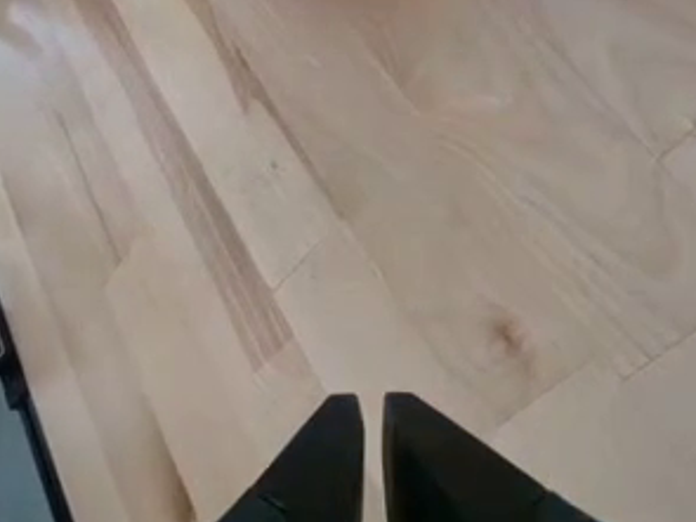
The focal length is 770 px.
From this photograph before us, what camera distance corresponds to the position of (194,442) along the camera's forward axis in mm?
325

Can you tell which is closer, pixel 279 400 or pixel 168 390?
pixel 279 400

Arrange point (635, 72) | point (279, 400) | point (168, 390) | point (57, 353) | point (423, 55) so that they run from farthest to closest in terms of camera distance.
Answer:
point (57, 353), point (168, 390), point (279, 400), point (423, 55), point (635, 72)

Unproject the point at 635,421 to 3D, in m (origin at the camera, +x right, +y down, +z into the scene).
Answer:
(0.079, 0.044, 0.215)

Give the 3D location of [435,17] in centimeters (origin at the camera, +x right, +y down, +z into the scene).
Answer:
(2.9, -8.2, 26.6)

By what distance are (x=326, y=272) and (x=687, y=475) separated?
137 millimetres

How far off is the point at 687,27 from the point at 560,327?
8.9 centimetres

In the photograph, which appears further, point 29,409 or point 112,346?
point 29,409

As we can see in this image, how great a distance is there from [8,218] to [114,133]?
0.11 m

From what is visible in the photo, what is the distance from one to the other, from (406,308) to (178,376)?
0.407 feet

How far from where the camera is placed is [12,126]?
1.452ft

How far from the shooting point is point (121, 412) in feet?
1.18

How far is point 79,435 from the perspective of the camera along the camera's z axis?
0.38m

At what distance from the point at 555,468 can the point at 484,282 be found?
60 millimetres

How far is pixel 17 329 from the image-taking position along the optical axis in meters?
0.42

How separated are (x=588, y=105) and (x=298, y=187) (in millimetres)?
113

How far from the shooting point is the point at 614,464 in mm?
217

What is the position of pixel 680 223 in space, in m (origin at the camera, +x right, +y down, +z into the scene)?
(0.089, -0.010, 0.213)

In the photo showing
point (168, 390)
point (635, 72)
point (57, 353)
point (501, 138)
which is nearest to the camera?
point (635, 72)

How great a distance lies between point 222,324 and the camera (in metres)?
0.32

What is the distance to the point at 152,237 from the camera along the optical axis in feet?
1.16

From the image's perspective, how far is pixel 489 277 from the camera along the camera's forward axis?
246mm

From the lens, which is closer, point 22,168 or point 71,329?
point 71,329
